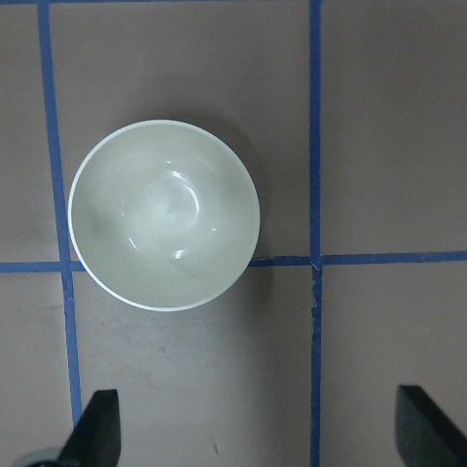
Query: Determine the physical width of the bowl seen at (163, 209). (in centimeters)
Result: Around 16 cm, I'd say.
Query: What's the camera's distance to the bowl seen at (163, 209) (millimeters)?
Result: Roughly 425 mm from the viewpoint.
